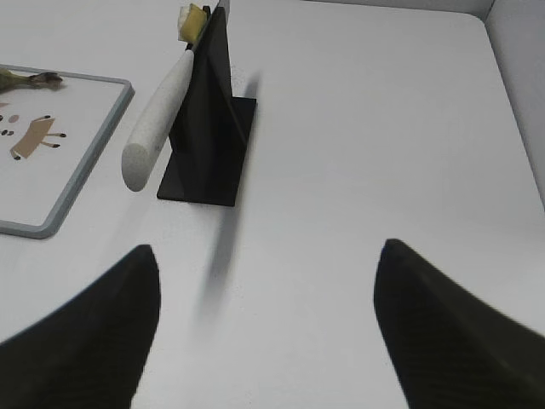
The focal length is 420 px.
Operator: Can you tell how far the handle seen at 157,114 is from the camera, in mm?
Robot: 293 mm, roughly.
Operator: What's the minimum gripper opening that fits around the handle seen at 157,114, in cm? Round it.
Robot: Just about 2 cm.
